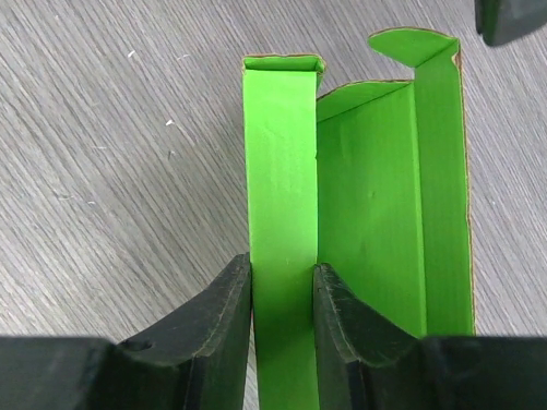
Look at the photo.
Q: nearer the camera? the paper box near (x=387, y=206) or the narrow side strip near (x=283, y=175)
Tell me briefly.
A: Should be the narrow side strip.
Q: Estimate how far the paper box near (x=387, y=206) lies from the narrow side strip near (x=283, y=175) in the physical scene. Tell me briefly.
A: approx 52 millimeters
Q: How far is point (x=293, y=339) from me, looking through this camera? Tell me briefly.
A: Its depth is about 135 millimeters.
Q: So how far away from us is point (x=543, y=73) in this picture? Tell me briefly.
A: 267 millimeters.
Q: Tell me how far into the scene point (x=162, y=248) sits, measured from the camera. Tell me briefly.
A: The camera is 197 millimeters from point (x=162, y=248).
